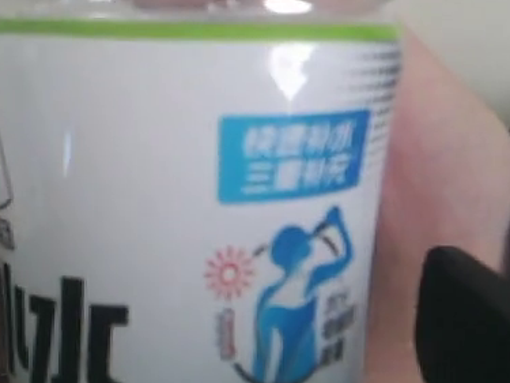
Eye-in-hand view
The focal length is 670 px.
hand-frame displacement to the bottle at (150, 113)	left: 0.8 centimeters, up: 4.5 centimeters, back: 2.7 centimeters
